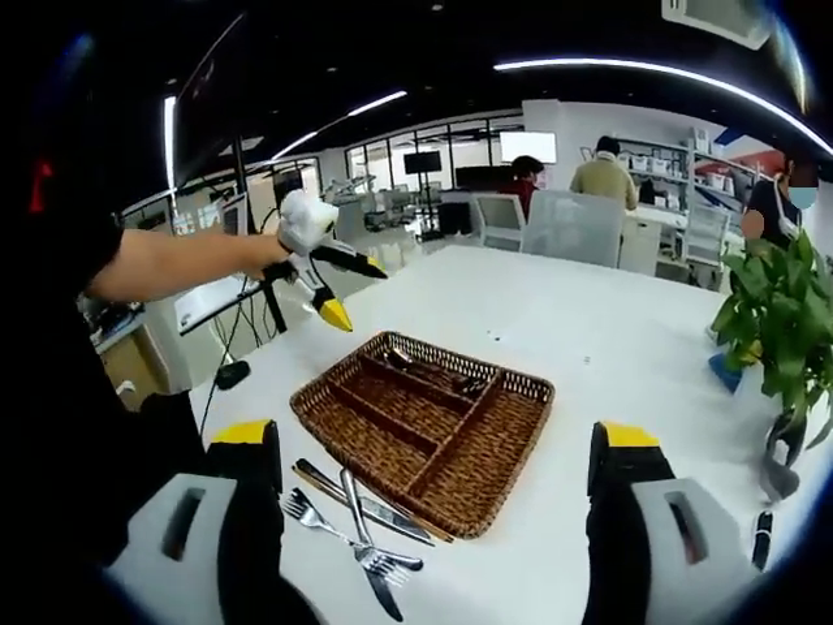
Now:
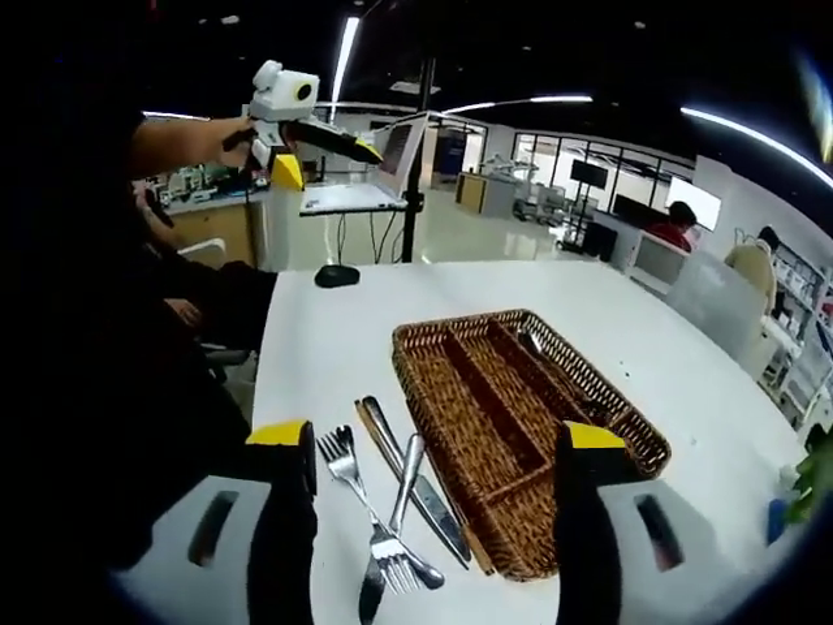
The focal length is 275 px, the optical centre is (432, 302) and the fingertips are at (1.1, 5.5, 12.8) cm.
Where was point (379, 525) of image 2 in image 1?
[354, 544]
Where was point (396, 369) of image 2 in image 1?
[307, 429]
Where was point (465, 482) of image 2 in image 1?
[384, 486]
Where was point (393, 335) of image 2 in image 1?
[291, 405]
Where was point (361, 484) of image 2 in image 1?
[327, 522]
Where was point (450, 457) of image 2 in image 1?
[368, 474]
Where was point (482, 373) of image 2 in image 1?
[364, 402]
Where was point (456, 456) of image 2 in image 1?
[370, 471]
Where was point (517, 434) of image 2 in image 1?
[412, 434]
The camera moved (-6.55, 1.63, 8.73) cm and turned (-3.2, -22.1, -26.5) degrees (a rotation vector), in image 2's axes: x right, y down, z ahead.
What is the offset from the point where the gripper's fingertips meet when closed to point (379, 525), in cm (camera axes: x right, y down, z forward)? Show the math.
Match in image 1: (354, 544)
Lens distortion: significant, but it mostly cancels in the depth
With the camera's turn undone = (354, 544) rotated by (3.2, 22.1, 26.5) degrees = (376, 469)
Parallax in y = 469 − 525 = -56 px
Pixels from centre = 469 − 302 = 167 px
Depth = (focal length × move down − pixels from centre × move ahead) / parallax = (275 × 1.63 − 167 × 8.73) / (-56) = (448.25 − 1457.91) / (-56) = -1009.66 / (-56) = 18.0 cm
Right of the camera ≈ -4.7 cm
Down from the camera ≈ 19.7 cm
Offset = (right, down, depth) − fingertips = (-4.7, 19.7, 18.0) − (1.1, 5.5, 12.8) = (-5.8, 14.2, 5.2) cm
Between the fingers? no
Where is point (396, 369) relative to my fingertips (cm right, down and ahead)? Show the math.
Match in image 1: (307, 429)
Lens distortion: too large to triangulate
Depth by eye ≈ 37.1 cm
Right of the camera ≈ -5.0 cm
Down from the camera ≈ 9.2 cm
Offset = (right, down, depth) − fingertips = (-5.0, 9.2, 37.1) − (1.1, 5.5, 12.8) = (-6.1, 3.7, 24.3) cm
Between the fingers? no
